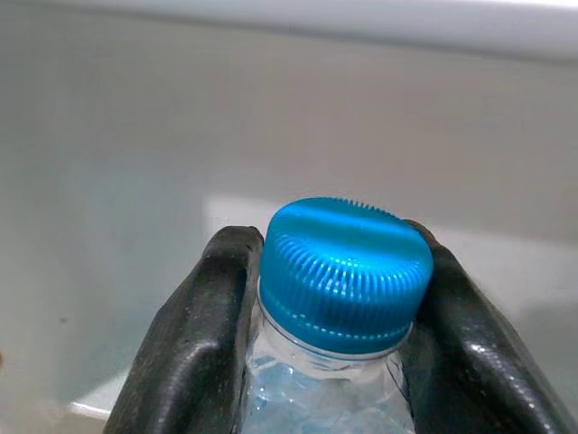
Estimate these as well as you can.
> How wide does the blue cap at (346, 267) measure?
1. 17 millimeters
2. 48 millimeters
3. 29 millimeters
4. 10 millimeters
3
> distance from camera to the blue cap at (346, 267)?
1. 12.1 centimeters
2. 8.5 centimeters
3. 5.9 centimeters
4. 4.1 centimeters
3
